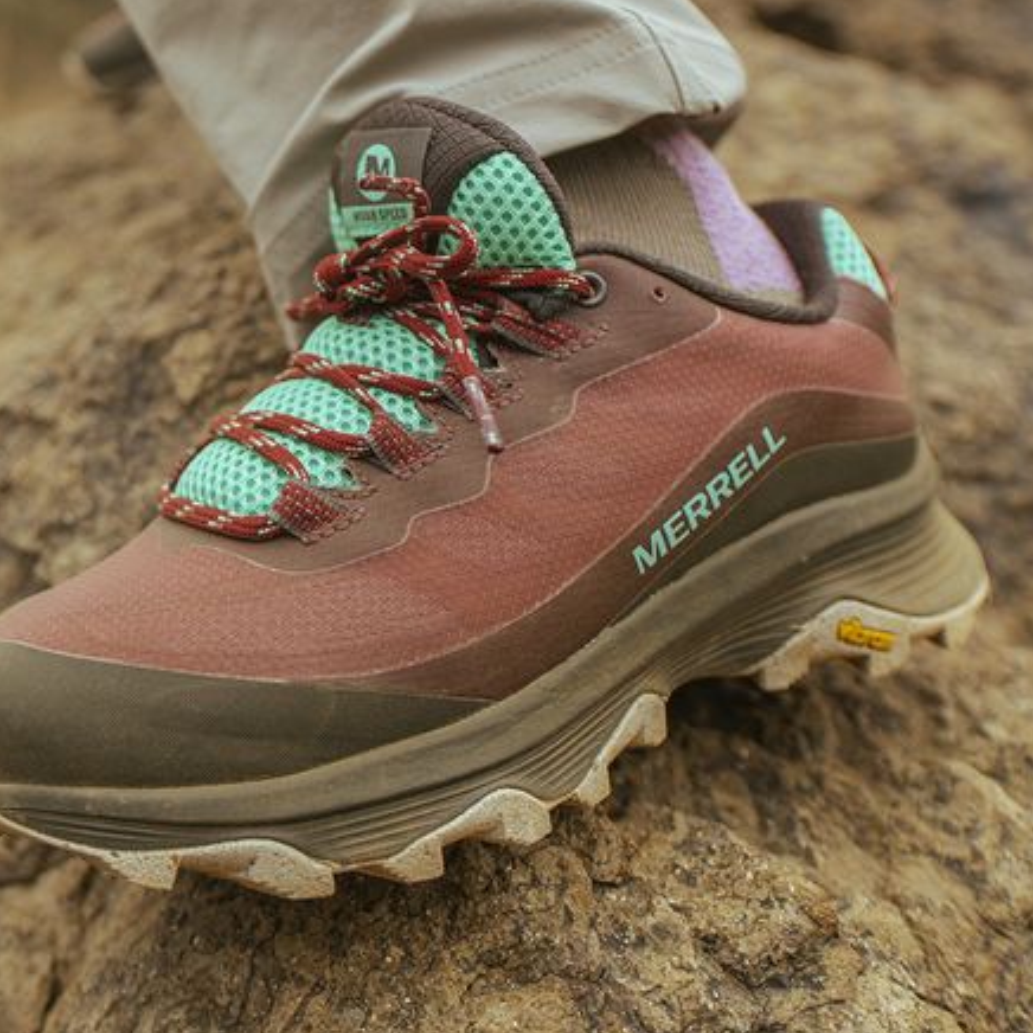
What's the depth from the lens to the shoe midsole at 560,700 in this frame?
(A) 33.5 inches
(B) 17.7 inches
(B)

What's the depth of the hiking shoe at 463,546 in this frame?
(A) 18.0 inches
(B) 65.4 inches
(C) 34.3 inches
(A)

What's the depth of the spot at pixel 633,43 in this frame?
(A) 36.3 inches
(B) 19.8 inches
(B)

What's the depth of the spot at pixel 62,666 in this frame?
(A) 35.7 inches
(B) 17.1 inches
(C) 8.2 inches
(B)

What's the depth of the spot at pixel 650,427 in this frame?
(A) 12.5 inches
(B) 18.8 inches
(B)

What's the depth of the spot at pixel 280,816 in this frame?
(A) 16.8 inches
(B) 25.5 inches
(A)

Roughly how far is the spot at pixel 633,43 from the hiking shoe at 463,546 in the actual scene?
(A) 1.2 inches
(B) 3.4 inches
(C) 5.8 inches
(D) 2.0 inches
(C)

